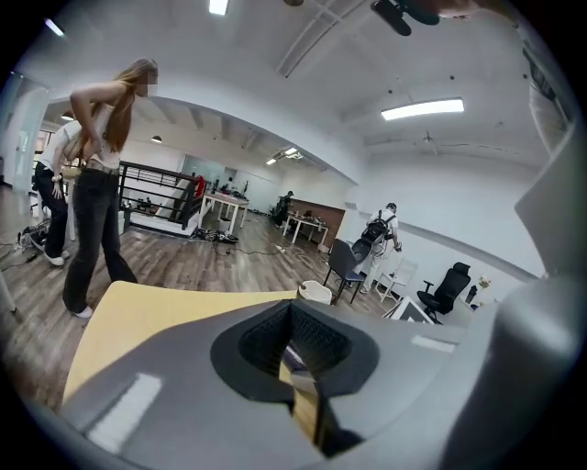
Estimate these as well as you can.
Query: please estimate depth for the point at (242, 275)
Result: Depth: 66.3 inches.
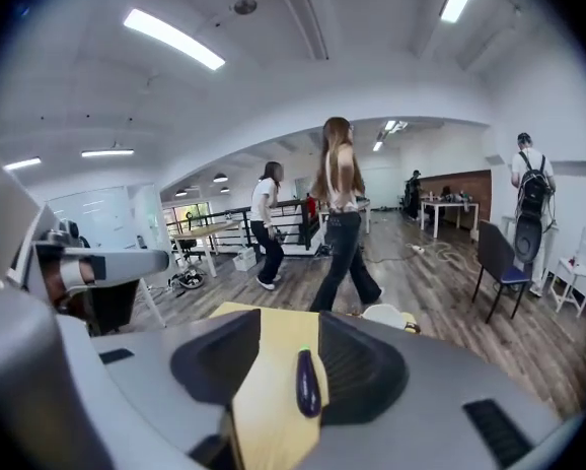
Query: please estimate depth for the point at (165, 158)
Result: Depth: 138.1 inches.
